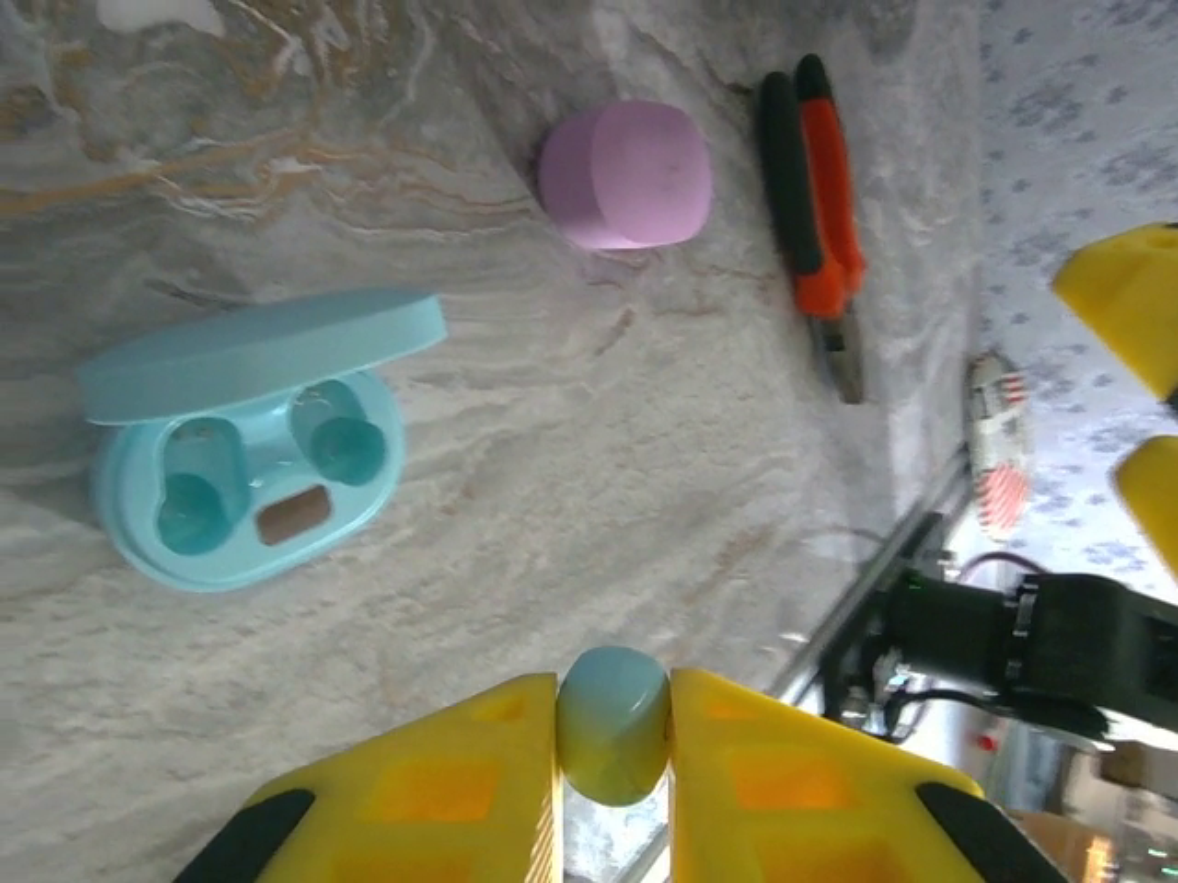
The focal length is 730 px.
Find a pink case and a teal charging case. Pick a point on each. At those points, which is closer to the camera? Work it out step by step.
Pink case: at (623, 166), depth ≈ 19.7 cm
Teal charging case: at (251, 449), depth ≈ 13.7 cm
Depths: 13.7 < 19.7
Answer: teal charging case
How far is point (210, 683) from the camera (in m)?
0.151
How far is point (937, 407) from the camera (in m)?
0.527
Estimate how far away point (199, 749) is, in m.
0.150
